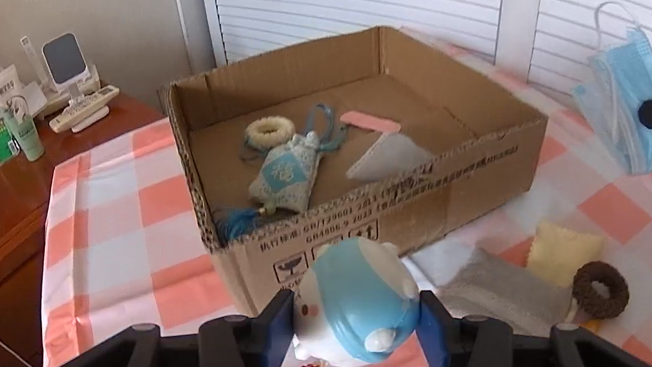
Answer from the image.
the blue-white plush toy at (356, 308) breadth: 4 cm
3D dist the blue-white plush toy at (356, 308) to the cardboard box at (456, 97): 31 cm
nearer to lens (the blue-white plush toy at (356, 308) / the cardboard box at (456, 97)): The blue-white plush toy
